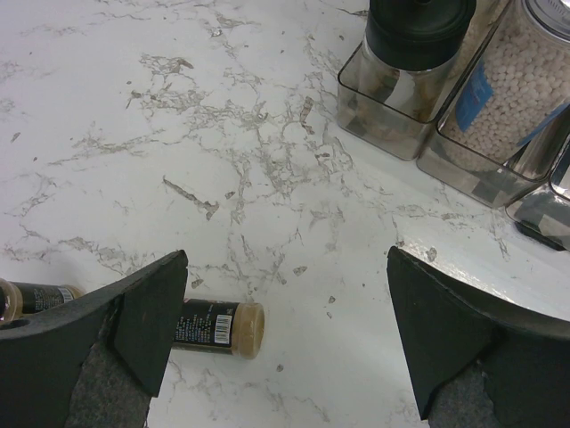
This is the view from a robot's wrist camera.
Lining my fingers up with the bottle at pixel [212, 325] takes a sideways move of 52 millimetres to the left.
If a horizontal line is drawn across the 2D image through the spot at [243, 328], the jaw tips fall above it.
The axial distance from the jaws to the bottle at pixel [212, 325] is 14 millimetres.
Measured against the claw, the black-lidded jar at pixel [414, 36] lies right.
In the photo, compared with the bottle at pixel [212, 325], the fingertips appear higher.
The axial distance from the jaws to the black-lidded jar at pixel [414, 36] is 125 millimetres.
